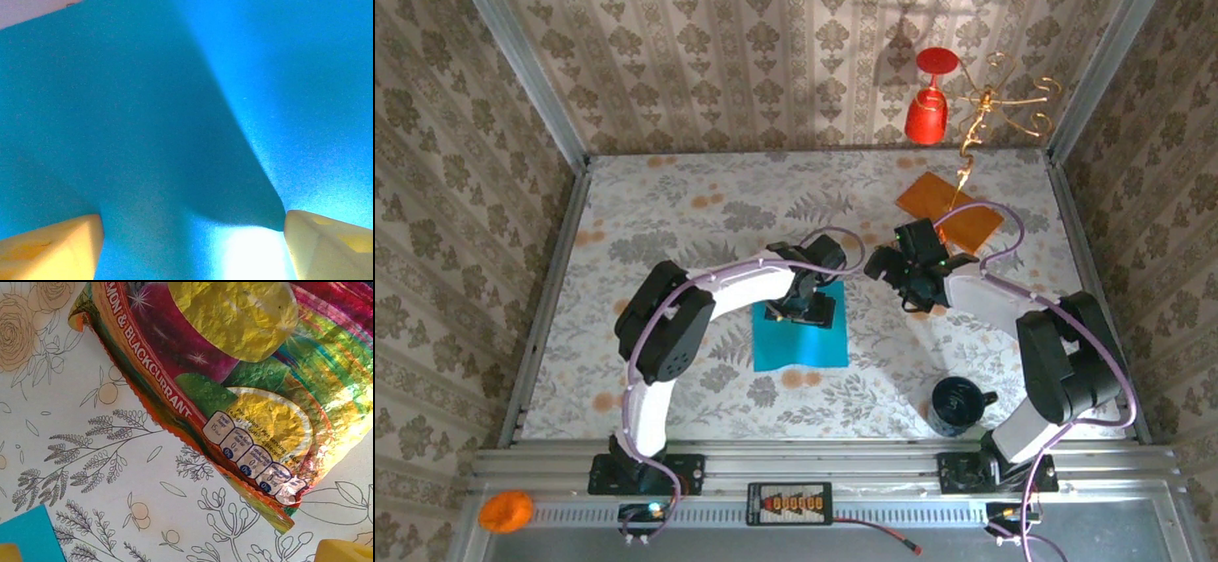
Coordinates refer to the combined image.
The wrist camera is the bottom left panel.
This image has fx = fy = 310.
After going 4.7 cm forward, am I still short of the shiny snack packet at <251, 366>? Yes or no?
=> no
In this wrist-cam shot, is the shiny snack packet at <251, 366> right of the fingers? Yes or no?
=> yes
